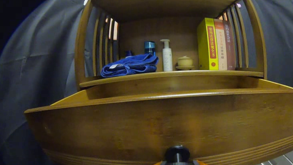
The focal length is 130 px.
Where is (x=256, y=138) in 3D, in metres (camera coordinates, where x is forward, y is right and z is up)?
(0.106, 0.135, -0.075)

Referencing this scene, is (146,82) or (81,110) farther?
(146,82)

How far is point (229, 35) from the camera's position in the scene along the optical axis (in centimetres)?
45.9

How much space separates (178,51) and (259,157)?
25.43 inches

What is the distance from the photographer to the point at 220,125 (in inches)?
4.50

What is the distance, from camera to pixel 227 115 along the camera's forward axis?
11.2cm

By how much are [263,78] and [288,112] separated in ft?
0.756

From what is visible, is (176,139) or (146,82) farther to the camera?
(146,82)

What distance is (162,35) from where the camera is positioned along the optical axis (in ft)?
2.231

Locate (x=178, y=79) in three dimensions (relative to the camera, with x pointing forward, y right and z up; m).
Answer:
(0.376, 0.091, 0.013)

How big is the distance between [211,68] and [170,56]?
0.225m

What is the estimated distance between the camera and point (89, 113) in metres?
0.139

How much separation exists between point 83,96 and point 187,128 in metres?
0.321

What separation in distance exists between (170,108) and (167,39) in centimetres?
63.5

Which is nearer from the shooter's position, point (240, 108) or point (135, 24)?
point (240, 108)

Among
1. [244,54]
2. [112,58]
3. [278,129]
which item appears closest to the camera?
[278,129]

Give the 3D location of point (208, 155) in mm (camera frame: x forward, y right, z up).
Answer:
(118, 70, -97)

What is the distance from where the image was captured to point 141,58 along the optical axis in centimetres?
49.4

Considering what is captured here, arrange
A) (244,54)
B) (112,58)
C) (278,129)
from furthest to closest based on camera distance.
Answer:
(112,58) → (244,54) → (278,129)

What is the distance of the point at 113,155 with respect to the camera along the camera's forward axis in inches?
5.50

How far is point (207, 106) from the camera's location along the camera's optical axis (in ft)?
0.379

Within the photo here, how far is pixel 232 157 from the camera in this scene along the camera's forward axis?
111 millimetres
